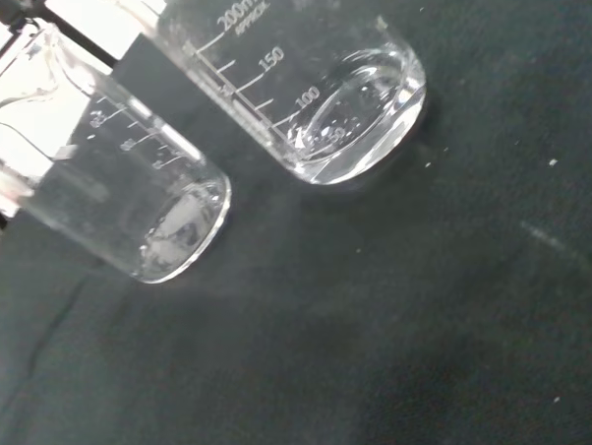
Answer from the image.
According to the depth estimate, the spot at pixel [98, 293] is 0.310 metres from the camera.
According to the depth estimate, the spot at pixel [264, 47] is 0.187 metres from the camera.
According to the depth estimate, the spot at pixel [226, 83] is 0.198 metres from the camera.
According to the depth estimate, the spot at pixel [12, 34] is 0.720 metres from the camera.
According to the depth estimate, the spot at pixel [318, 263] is 0.206 metres from the camera.
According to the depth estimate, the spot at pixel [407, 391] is 0.152 metres from the camera.
